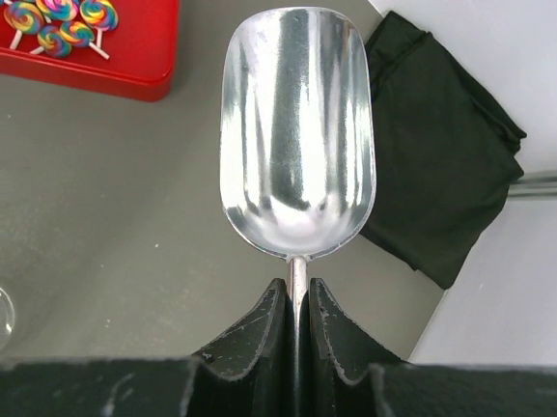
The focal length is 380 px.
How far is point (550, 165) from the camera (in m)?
0.521
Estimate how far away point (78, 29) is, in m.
0.330
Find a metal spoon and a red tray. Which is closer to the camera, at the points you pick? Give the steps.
Metal spoon: pixel (299, 159), depth ≈ 12.8 cm
Red tray: pixel (138, 38), depth ≈ 35.6 cm
Compare the depths: 12.8 < 35.6
Closer to the camera: metal spoon
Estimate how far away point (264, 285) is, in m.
0.421
